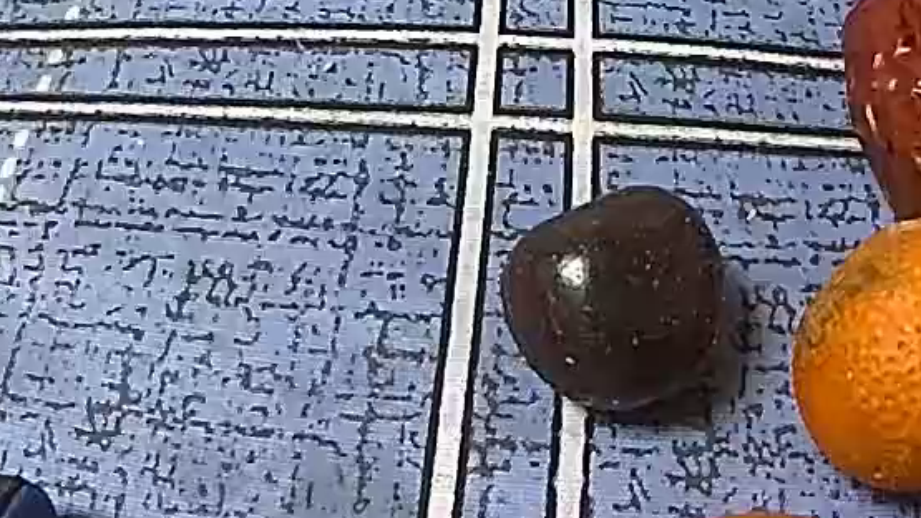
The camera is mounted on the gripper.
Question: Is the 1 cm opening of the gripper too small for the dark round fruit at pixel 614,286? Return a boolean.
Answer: true

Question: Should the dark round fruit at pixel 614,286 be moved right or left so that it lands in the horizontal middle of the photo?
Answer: left

